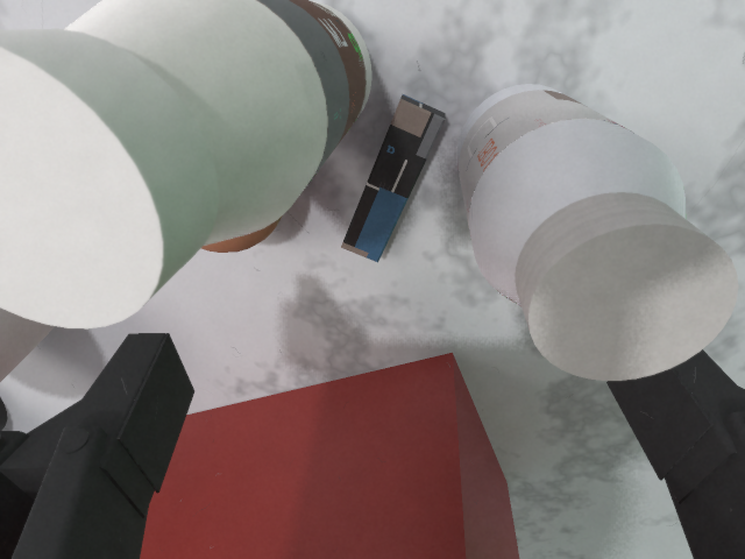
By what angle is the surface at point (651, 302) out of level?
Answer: 0°
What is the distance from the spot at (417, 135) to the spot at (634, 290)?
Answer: 9.3 cm
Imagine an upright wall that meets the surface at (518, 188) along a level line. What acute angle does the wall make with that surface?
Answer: 24°
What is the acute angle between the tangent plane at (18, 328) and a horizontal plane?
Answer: 85°
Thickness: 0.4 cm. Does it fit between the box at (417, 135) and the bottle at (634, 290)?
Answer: yes
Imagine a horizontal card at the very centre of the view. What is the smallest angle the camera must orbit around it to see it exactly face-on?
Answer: 32°
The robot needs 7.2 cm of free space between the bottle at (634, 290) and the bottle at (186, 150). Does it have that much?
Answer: no
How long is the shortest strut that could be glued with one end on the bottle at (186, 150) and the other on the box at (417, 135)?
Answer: 1.0 cm
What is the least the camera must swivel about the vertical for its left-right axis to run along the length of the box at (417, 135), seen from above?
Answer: 68°
